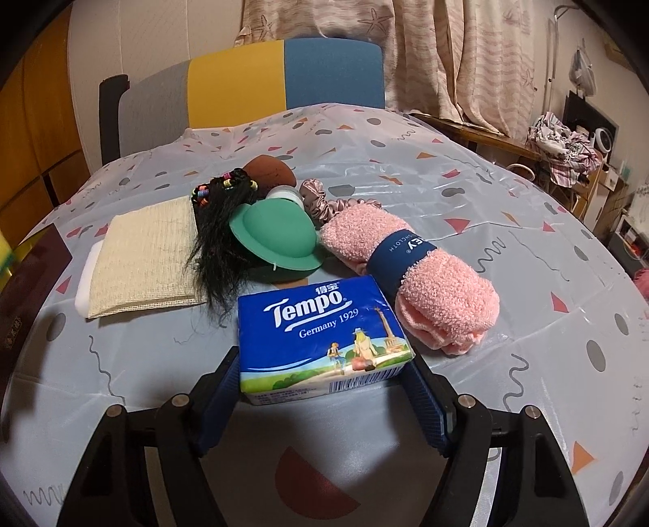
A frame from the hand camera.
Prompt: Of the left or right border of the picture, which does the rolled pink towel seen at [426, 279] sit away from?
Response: left

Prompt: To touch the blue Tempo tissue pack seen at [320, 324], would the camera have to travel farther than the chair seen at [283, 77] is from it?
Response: no

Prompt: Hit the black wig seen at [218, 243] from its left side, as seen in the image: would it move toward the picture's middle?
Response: yes

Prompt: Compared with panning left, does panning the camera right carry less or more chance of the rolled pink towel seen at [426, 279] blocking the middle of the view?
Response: more

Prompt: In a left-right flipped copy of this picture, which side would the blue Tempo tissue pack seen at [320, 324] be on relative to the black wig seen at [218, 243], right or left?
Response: left

